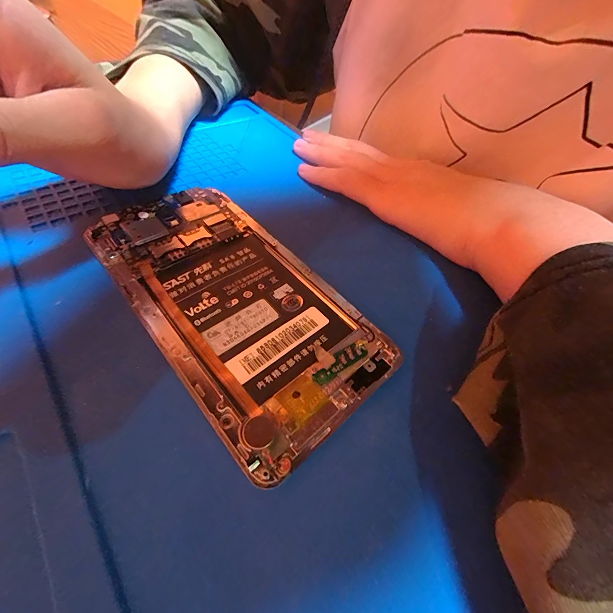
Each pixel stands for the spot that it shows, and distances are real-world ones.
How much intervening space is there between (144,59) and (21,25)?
128mm

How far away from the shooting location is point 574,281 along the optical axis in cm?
9.6

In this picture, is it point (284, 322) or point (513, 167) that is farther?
point (513, 167)

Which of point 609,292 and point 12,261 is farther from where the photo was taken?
point 12,261

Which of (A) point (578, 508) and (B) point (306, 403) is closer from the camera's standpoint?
(A) point (578, 508)

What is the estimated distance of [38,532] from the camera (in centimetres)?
7.7

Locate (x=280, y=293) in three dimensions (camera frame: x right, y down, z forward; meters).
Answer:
(-0.011, -0.006, 0.130)

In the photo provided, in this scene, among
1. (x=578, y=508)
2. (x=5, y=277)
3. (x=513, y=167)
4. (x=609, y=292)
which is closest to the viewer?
(x=578, y=508)

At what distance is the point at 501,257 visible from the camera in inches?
5.06

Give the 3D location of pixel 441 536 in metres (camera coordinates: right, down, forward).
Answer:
(0.039, 0.066, 0.087)

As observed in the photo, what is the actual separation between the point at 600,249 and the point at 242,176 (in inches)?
7.00

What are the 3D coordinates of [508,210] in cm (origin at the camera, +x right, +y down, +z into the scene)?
(9.0, -4.3, 13.3)

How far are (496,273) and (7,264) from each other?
0.211 m

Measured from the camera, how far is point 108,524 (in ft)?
0.265

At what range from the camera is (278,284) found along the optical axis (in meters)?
0.133

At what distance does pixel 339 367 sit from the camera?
0.108m

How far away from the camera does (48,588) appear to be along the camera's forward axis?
72mm

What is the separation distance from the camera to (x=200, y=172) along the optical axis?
19.0 centimetres

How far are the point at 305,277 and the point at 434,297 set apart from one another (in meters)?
0.063

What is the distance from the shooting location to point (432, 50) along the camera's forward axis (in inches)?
7.02

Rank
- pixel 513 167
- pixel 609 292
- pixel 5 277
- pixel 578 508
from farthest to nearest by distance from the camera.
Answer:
pixel 513 167, pixel 5 277, pixel 609 292, pixel 578 508

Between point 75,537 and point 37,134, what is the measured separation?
0.377 feet
